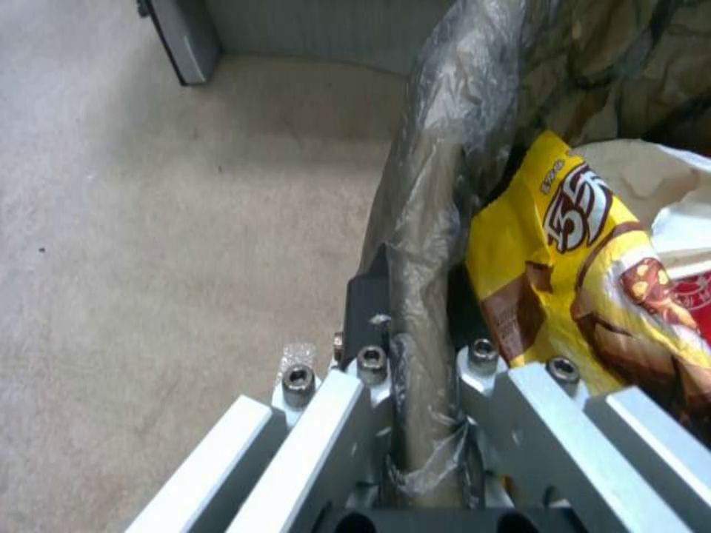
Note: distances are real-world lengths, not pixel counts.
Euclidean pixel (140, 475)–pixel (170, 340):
13.9 centimeters
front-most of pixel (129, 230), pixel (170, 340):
pixel (170, 340)
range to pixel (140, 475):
45.2 centimeters
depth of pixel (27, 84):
83.7 centimeters
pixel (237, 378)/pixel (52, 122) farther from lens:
pixel (52, 122)
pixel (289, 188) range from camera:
62.4 centimeters
